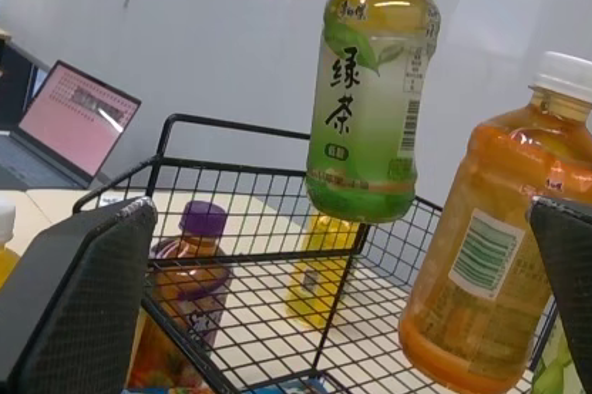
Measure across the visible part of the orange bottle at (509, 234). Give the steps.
Actual size ≈ 15.1 cm
Edges: (451, 389), (577, 58)
Size in the image = √((577 - 451)² + (389 - 58)²) = 354 px
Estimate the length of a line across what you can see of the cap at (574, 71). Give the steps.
Actual size ≈ 1.5 cm
Edges: (567, 95), (579, 58)
Size in the image = √((579 - 567)² + (95 - 58)²) = 39 px
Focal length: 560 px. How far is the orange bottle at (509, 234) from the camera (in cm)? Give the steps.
Distance from the camera = focal length × actual size / size in the image = 560 × 15.1 / 354 = 23.9 cm
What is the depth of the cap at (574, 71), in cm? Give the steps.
Distance from the camera = focal length × actual size / size in the image = 560 × 1.5 / 39 = 21.5 cm
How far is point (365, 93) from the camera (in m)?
0.275
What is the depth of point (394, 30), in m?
0.264
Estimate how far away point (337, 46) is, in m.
0.273
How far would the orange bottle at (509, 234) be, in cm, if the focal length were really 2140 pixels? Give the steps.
Distance from the camera = focal length × actual size / size in the image = 2140 × 15.1 / 354 = 91.3 cm
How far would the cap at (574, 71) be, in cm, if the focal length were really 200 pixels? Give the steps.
Distance from the camera = focal length × actual size / size in the image = 200 × 1.5 / 39 = 7.7 cm
